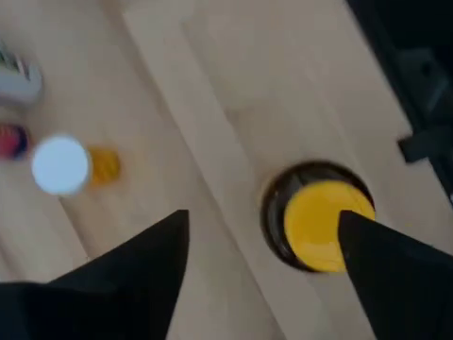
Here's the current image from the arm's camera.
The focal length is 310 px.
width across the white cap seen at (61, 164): 0.046 m
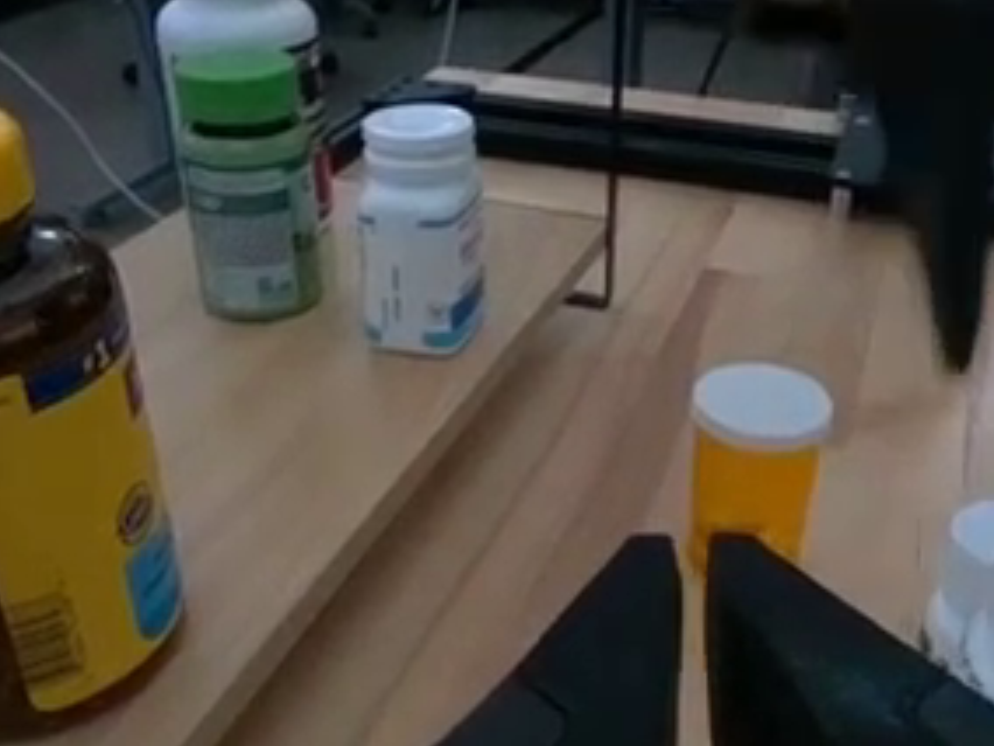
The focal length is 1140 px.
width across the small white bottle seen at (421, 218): 0.044 m
